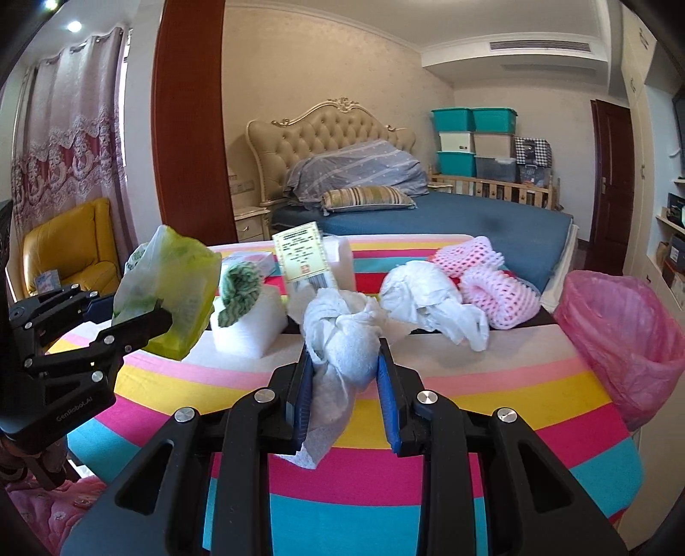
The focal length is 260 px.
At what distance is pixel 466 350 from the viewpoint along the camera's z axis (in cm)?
22.9

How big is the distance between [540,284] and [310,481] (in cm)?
89.9

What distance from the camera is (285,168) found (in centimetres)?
202.2

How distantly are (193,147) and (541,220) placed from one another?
183.3cm

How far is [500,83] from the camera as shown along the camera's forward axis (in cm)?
263.0

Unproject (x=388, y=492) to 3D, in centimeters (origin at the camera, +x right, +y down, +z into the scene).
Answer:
(2.7, 13.0, 12.3)

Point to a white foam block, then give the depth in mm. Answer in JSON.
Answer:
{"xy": [251, 321], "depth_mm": 239}

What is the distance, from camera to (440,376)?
0.205 meters

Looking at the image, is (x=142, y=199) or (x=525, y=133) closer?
(x=142, y=199)

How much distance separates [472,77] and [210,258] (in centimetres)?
466.3

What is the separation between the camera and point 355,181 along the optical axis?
190.2cm

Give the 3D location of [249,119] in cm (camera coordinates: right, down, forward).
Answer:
(-78.7, -133.2, 176.9)

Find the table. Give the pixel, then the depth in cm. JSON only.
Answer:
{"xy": [471, 384], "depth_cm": 19.0}

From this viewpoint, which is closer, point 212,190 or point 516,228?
point 212,190

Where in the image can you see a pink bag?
(620, 333)

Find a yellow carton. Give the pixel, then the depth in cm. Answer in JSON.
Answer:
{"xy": [304, 256], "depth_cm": 27.3}

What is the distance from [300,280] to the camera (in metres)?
0.262

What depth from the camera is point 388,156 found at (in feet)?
6.769

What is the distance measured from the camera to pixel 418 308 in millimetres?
250

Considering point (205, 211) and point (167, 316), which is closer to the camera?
point (167, 316)

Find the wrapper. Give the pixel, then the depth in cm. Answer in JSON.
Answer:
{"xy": [171, 291], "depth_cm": 14.4}

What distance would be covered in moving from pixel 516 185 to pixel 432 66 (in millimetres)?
2165

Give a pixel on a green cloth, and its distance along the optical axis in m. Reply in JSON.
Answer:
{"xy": [239, 286], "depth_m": 0.227}
